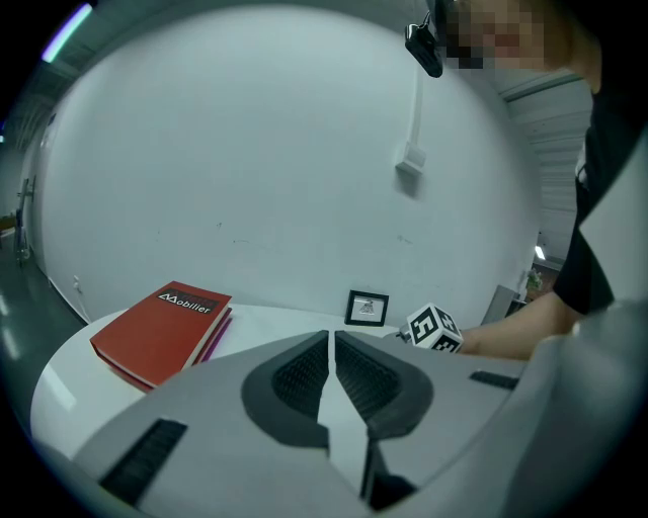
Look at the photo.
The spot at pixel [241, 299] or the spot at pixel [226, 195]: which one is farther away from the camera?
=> The spot at pixel [241, 299].
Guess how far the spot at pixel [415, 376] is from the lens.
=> 50 millimetres.
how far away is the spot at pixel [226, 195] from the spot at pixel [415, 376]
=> 518 millimetres.
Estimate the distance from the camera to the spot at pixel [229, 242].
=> 411 millimetres.
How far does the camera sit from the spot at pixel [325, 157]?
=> 400 millimetres.
